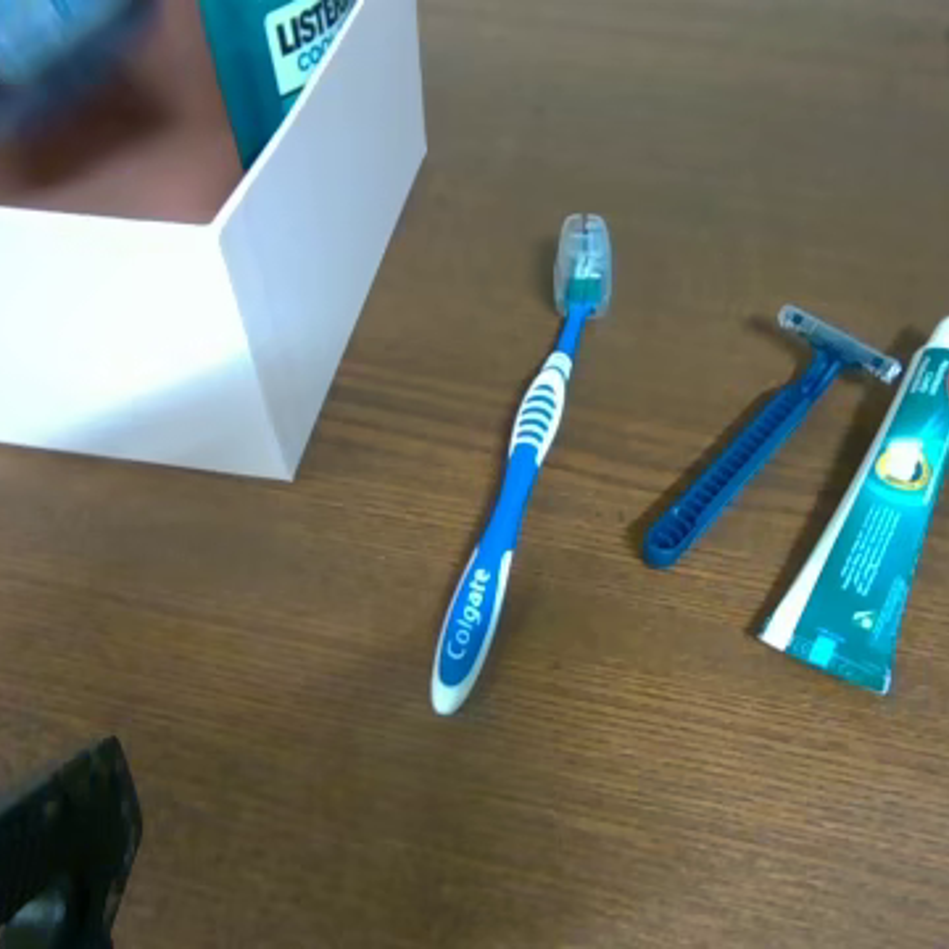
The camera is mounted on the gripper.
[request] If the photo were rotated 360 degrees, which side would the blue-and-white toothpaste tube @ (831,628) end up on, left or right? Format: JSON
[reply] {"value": "right"}
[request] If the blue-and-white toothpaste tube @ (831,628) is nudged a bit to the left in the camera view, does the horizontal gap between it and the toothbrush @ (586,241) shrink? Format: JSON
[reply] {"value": "yes"}
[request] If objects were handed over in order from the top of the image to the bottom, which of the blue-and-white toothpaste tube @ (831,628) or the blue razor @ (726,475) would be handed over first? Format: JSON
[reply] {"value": "the blue razor"}
